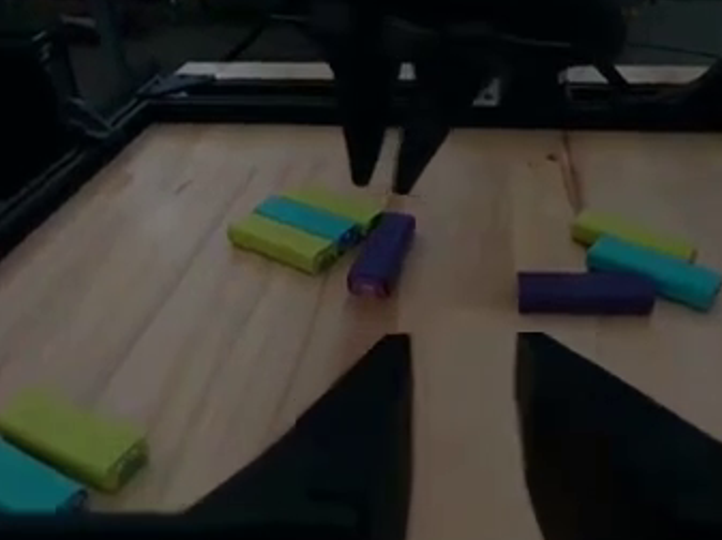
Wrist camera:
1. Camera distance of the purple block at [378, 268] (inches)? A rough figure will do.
16
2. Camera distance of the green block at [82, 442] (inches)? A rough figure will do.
12
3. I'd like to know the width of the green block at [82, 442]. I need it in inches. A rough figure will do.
1
